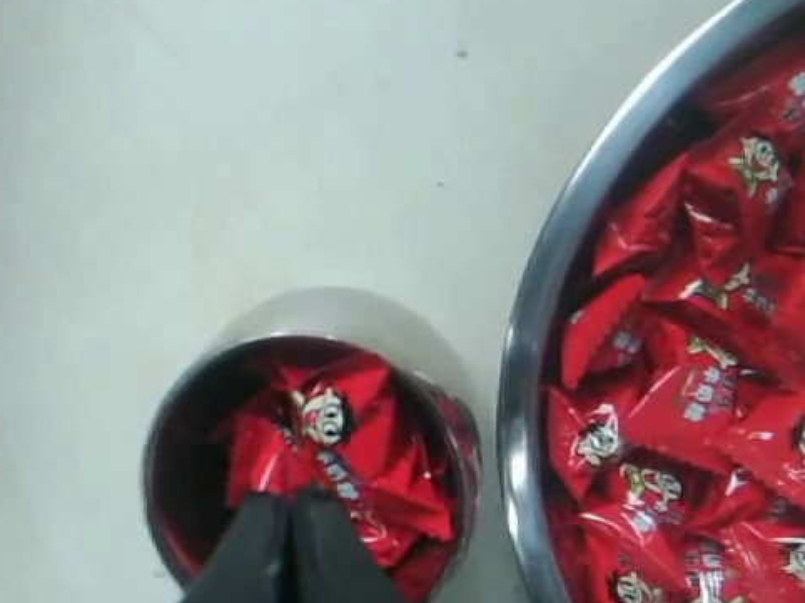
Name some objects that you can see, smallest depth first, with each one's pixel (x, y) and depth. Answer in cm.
1. red wrapped candy: [737, 179], 18.2 cm
2. metal cup: [184, 475], 18.2 cm
3. red wrapped candy: [603, 334], 18.9 cm
4. red wrapped candy: [642, 229], 19.5 cm
5. red wrapped candy: [688, 401], 20.4 cm
6. red wrapped candy: [734, 496], 20.6 cm
7. red wrapped candy: [585, 436], 20.8 cm
8. red wrapped candy: [657, 490], 20.9 cm

